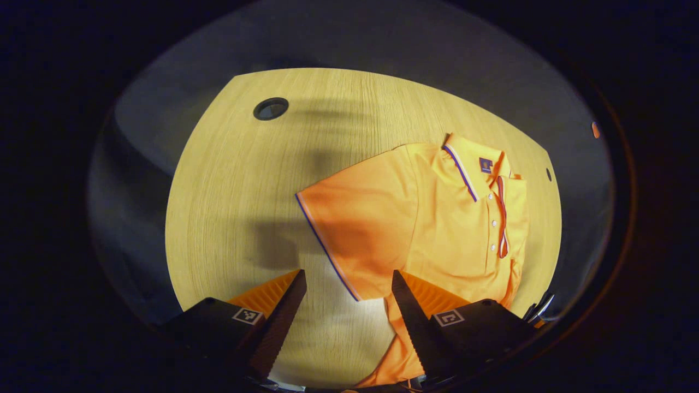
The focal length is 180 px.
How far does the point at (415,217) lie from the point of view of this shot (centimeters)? 20.4 cm
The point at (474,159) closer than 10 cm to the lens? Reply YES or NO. NO
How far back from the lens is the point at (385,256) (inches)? 7.3 in
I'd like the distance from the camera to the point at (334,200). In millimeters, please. 196 mm
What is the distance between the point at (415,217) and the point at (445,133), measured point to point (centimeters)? 18.3 cm
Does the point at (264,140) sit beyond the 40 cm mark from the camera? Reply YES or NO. NO
